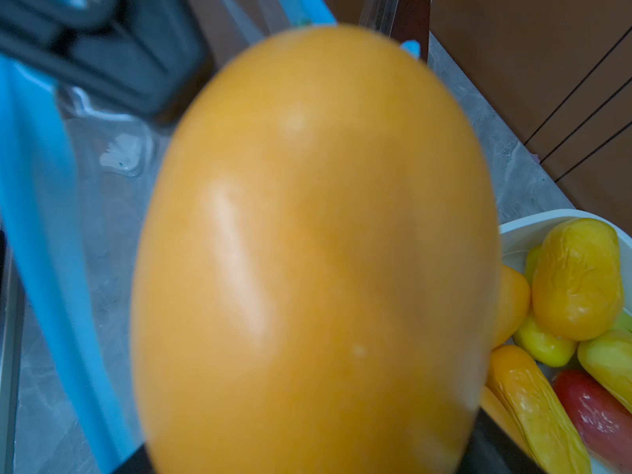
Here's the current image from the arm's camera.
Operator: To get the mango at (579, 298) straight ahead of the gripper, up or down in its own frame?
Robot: down
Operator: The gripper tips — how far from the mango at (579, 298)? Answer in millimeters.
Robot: 245
